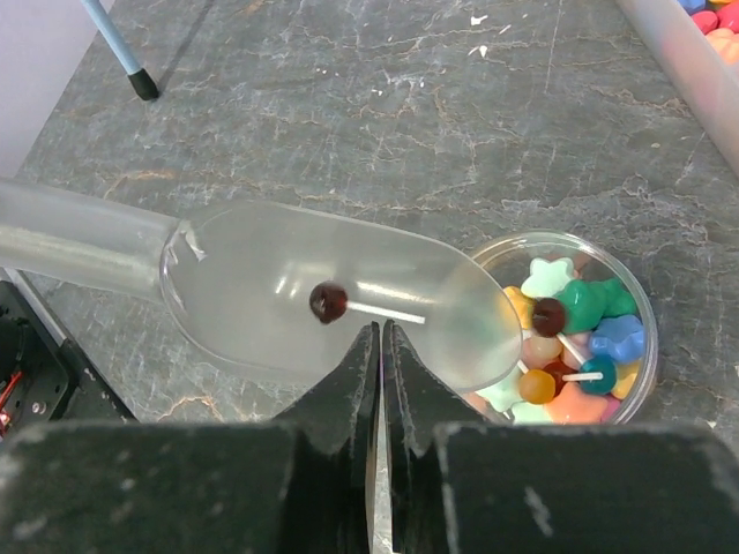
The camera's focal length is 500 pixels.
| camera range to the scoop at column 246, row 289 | 17 centimetres. |
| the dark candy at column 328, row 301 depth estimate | 17 centimetres. |
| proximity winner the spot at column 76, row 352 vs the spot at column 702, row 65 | The spot at column 702, row 65. |
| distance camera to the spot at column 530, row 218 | 26 centimetres. |
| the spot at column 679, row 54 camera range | 21 centimetres. |
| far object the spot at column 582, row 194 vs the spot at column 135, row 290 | The spot at column 582, row 194. |
